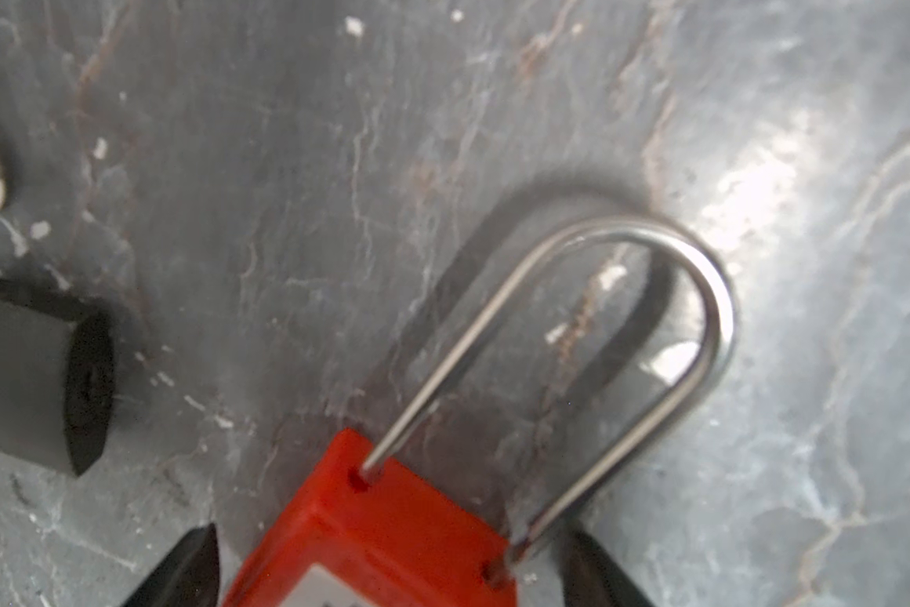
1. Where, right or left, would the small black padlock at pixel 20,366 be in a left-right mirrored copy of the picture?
Right
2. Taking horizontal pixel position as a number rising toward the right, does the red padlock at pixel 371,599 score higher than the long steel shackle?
No
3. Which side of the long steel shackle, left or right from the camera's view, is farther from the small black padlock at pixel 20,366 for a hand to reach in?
Right
